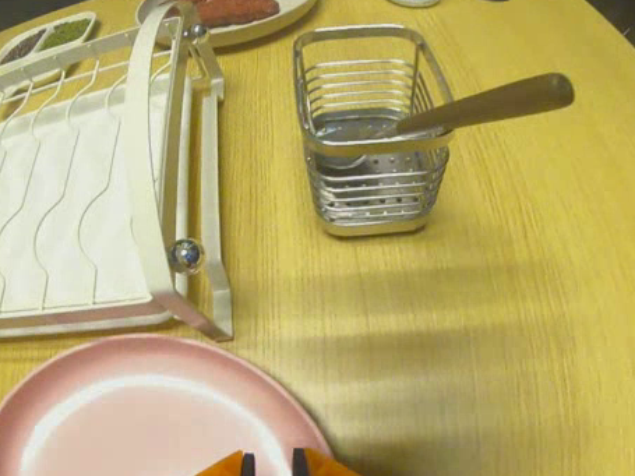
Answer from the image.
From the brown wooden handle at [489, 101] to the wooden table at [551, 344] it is 17 centimetres.
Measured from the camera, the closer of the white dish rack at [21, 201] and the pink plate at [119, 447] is the pink plate.
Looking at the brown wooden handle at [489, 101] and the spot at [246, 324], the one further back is the spot at [246, 324].
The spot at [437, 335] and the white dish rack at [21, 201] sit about 34 centimetres from each other.
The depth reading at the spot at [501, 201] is 29 centimetres.
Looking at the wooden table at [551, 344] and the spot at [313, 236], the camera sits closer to the wooden table at [551, 344].
